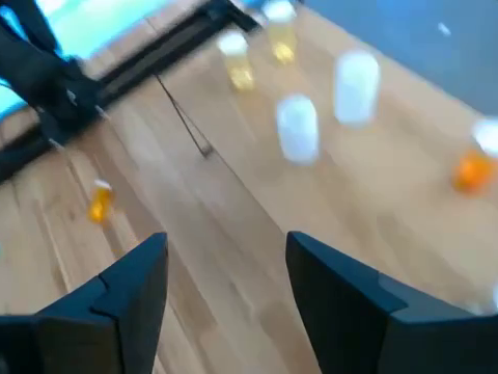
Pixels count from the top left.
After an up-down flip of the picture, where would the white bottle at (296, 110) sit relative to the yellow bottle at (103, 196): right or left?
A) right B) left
A) right
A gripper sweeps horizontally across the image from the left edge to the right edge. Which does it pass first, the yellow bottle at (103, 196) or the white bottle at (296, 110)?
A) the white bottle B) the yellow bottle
B) the yellow bottle
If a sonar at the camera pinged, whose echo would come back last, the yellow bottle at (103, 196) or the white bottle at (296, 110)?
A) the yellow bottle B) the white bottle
A) the yellow bottle
